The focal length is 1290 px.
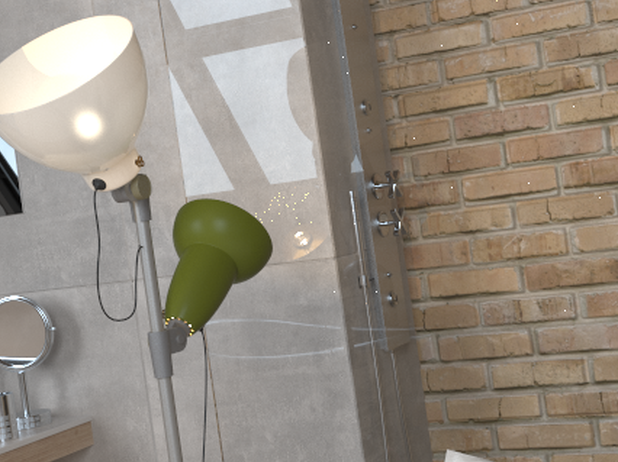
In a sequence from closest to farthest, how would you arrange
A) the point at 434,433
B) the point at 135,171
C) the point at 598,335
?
the point at 135,171
the point at 598,335
the point at 434,433

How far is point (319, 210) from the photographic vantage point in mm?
2328

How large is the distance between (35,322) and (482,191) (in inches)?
59.9

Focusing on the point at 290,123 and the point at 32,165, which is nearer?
the point at 290,123

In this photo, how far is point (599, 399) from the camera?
2134mm

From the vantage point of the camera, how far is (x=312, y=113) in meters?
2.32

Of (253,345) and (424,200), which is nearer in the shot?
(424,200)

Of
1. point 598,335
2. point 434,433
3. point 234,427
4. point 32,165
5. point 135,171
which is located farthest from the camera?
point 32,165

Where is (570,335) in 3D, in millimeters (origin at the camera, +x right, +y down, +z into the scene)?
(434, 173, 2147)

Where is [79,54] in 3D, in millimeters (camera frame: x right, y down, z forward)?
(-366, -282, 2036)

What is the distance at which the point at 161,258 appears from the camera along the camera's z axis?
127 inches

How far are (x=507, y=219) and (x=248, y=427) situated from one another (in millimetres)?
647

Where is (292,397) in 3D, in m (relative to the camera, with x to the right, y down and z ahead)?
(-0.03, 0.31, 2.39)

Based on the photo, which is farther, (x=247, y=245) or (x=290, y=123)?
(x=290, y=123)

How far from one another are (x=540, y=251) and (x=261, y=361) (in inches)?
22.7

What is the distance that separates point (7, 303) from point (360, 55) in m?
1.45

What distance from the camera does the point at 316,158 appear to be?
91.3 inches

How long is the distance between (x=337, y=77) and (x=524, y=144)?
0.36 m

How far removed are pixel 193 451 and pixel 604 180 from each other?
1.52 meters

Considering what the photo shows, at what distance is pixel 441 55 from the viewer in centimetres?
220

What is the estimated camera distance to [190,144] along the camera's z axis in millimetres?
2433

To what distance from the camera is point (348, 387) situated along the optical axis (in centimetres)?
233

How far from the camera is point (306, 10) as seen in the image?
7.56 feet
